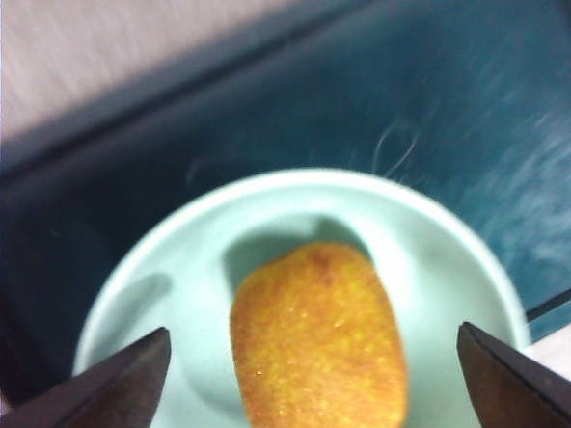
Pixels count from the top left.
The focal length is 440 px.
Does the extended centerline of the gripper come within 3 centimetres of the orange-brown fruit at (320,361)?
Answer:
yep
